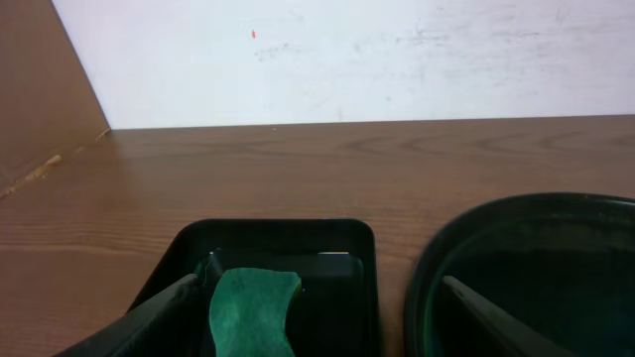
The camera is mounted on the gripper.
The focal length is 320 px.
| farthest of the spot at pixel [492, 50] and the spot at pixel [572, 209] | The spot at pixel [492, 50] |
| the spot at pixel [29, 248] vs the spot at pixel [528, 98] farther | The spot at pixel [528, 98] |
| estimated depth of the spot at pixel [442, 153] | 49 cm |
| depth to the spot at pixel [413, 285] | 28 cm |
